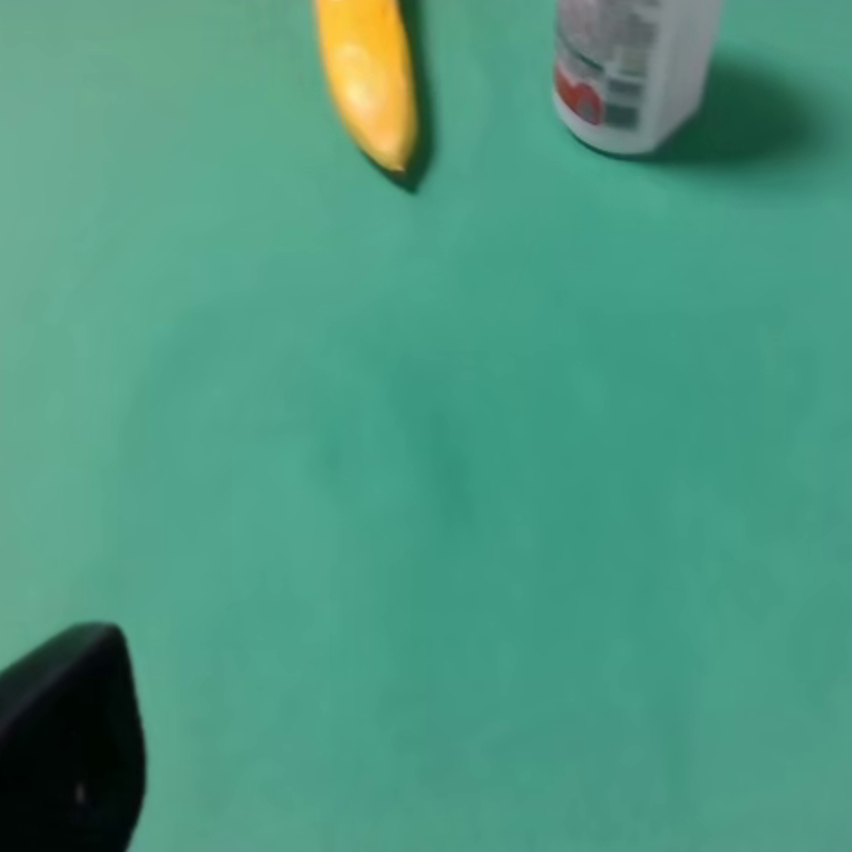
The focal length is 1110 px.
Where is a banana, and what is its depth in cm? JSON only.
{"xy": [366, 61], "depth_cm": 41.6}
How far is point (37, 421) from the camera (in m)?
0.370
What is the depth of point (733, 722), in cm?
33.8
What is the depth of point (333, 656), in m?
0.341
